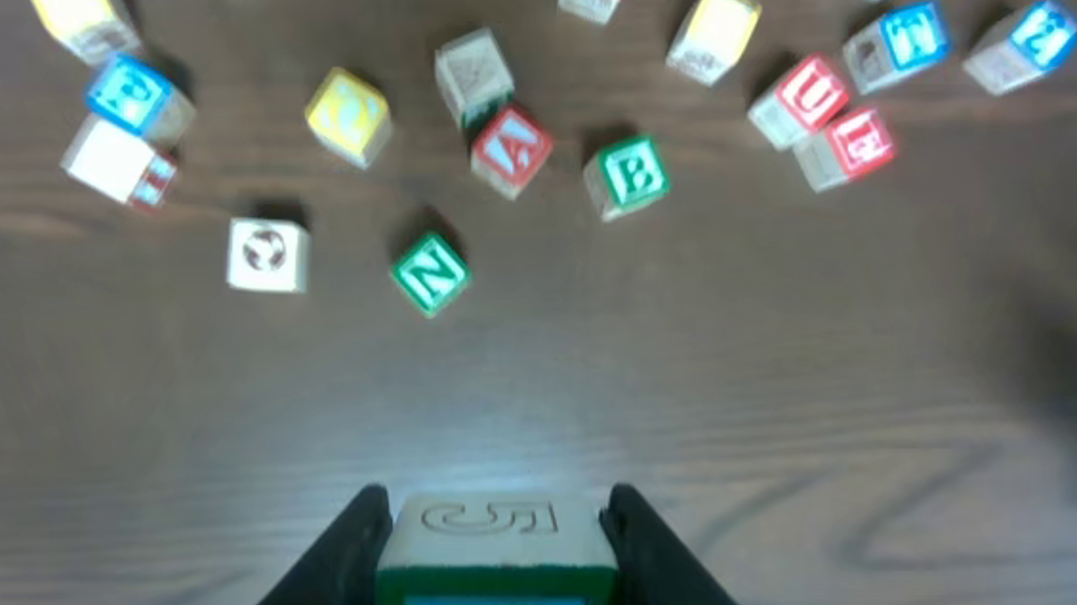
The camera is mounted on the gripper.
> What width must the gripper clear to close on the red-faced cube at [513, 144]?
3.2 centimetres
> how far away is the block at [496, 569] from the camera in this shot
7.0 centimetres
> depth of the red-faced cube at [513, 144]
29.9 centimetres
> How far is the red-faced cube at [513, 144] away from the block at [496, 569]?
25.3 centimetres
